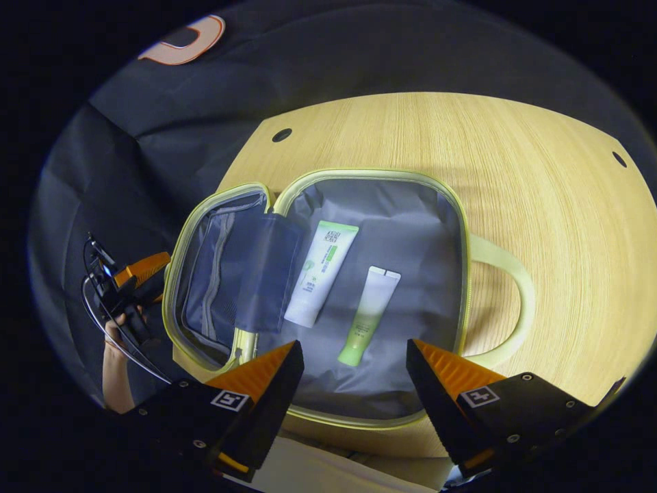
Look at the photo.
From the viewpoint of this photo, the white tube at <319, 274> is 0.26 meters away.
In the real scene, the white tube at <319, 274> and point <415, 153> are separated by 0.25 meters, point to point.
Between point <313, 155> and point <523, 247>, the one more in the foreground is point <523, 247>.
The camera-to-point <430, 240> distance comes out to 0.23 meters.
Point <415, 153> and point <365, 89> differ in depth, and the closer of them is point <415, 153>.
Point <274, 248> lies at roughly 0.25 meters from the camera.
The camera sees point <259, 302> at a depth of 0.22 meters.
